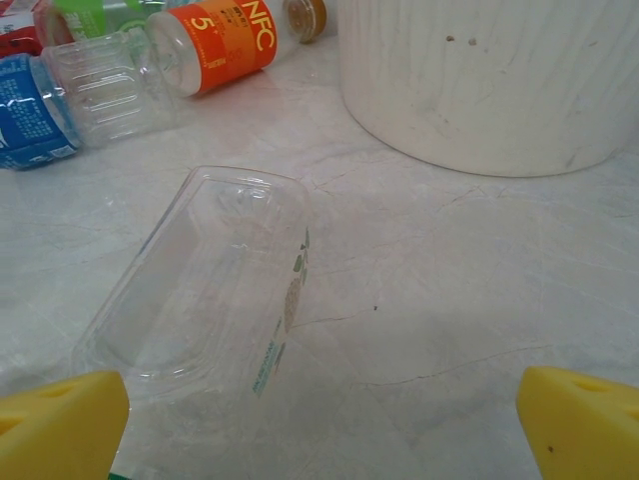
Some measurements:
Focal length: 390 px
Right now, the blue label seen at (32, 140) is 24.9 centimeters from the gripper tips.
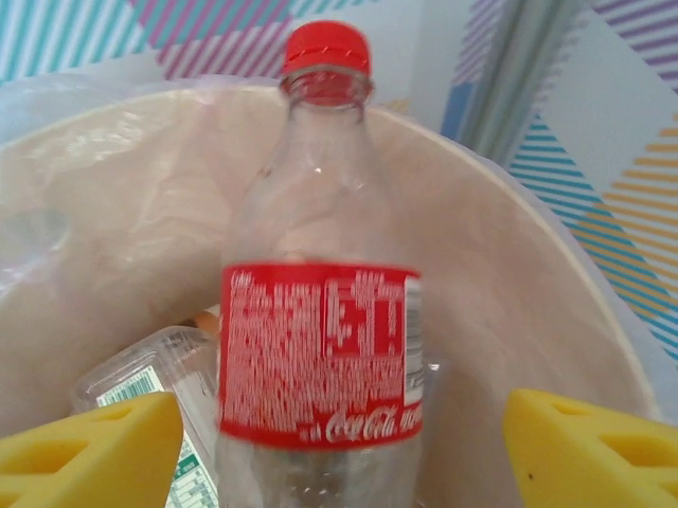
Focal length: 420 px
Right now, the white-green label seen at (194, 491) is 10.0 centimeters from the gripper tips.
